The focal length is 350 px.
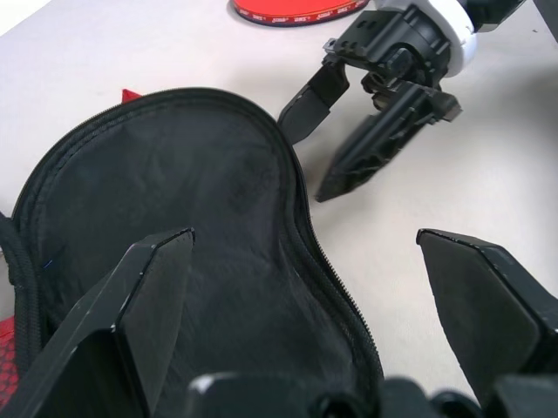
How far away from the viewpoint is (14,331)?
17.9 cm

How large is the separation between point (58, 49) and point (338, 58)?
0.340 m

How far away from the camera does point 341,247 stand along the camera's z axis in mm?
203

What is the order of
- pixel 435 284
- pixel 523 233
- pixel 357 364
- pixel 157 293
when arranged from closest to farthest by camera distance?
pixel 157 293, pixel 435 284, pixel 357 364, pixel 523 233

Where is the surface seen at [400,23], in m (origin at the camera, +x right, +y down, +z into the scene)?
(0.062, -0.096, 0.175)

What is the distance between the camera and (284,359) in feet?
0.542

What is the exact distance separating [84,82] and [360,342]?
34.1 centimetres

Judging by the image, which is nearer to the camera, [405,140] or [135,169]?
[405,140]

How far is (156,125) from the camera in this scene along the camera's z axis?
0.245 metres

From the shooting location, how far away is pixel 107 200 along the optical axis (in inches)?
8.62

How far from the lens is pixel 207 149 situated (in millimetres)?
235

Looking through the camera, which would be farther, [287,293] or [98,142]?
[98,142]

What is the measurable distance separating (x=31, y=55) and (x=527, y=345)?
48.8cm

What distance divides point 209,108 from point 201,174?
0.055 metres

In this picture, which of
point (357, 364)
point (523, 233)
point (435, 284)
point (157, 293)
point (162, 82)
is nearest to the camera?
point (157, 293)

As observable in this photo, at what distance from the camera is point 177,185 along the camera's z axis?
0.221m

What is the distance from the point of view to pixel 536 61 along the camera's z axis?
1.003ft

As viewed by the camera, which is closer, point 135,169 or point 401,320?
point 401,320

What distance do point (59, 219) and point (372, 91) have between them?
0.695ft

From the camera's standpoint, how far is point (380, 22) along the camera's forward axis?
18.2cm

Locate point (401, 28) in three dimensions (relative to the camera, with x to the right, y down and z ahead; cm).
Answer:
(6.3, -9.4, 17.4)

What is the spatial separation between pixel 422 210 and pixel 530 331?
0.164 meters

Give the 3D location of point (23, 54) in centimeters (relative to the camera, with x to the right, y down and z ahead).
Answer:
(-28.3, -17.5, 37.7)
